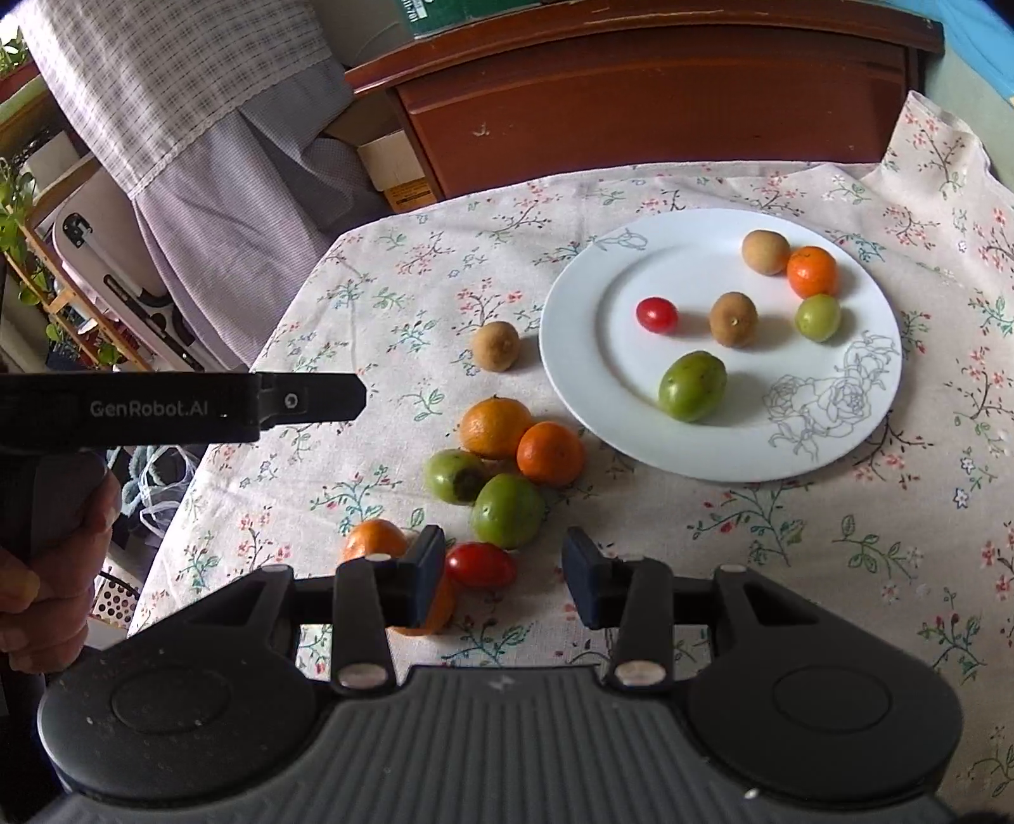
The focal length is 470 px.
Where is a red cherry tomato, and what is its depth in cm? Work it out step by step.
Position in the image: (476, 565)
Endpoints: (481, 542), (481, 588)
Size in the image = 588 - 542 = 46 px
True size: about 2.0 cm
Depth = focal length * true size / size in the image = 470 * 2.0 / 46 = 20.4 cm
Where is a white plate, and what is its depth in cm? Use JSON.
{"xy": [800, 402], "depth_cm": 19.4}
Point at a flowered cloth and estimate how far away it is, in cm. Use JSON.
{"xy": [899, 536], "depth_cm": 14.3}
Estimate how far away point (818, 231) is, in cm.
24.7
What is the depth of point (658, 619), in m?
0.07
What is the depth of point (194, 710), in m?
0.04
